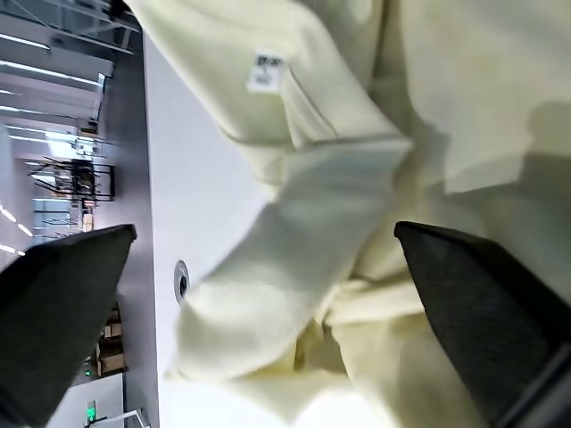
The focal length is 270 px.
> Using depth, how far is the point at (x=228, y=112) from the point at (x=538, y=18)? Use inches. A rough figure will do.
approx. 5 inches
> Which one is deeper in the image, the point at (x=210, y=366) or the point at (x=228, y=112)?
the point at (x=228, y=112)
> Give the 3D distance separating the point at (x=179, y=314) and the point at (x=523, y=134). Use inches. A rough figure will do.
approx. 5 inches
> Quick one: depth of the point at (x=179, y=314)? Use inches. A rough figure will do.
approx. 4 inches
